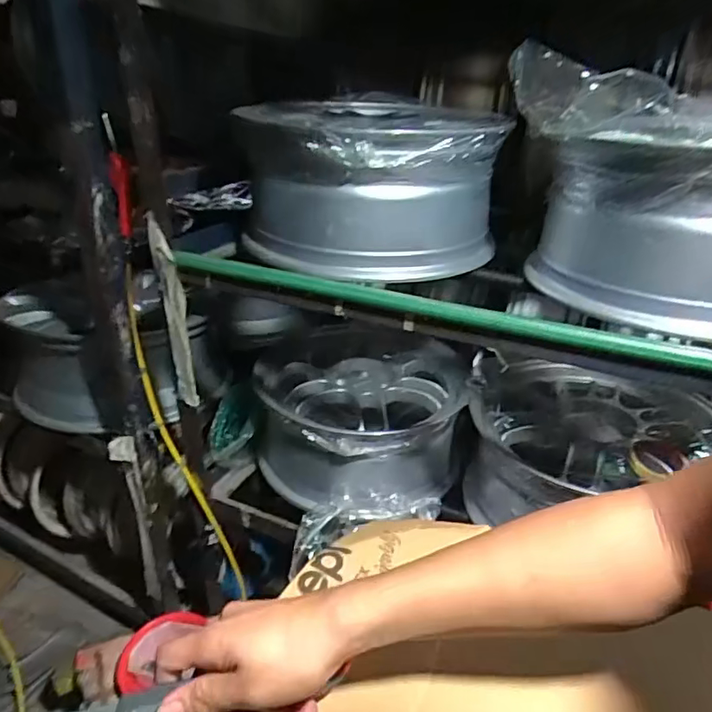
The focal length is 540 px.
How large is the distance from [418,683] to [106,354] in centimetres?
88.3

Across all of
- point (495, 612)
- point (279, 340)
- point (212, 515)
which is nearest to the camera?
point (495, 612)

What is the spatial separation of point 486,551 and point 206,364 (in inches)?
42.70

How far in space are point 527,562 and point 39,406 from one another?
123.4 centimetres

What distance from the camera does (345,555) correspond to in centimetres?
51.5

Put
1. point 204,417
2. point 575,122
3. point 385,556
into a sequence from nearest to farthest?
point 385,556 < point 575,122 < point 204,417

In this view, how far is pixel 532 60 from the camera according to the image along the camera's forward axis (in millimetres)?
700

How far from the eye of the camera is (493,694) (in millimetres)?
410

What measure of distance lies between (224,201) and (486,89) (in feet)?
5.079

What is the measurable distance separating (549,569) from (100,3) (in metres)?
0.984

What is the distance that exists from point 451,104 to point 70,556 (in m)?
1.836

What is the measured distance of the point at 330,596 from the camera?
382mm

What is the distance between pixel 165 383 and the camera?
1234mm

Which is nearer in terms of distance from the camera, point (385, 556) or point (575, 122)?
point (385, 556)

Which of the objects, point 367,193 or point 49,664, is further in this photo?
point 49,664

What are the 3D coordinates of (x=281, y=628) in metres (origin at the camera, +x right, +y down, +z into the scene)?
(-0.051, 0.185, 0.366)

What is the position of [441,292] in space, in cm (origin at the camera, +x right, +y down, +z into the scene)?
(18.8, -14.1, 119.5)

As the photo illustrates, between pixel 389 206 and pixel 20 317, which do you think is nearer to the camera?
pixel 389 206

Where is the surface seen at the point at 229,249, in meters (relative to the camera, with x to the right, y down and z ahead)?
(-0.242, -0.204, 1.032)

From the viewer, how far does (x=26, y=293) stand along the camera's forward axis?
4.425 ft

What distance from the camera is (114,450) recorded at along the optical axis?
1092mm

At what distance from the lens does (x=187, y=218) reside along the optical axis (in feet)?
7.186

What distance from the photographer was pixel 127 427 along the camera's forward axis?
1.129m
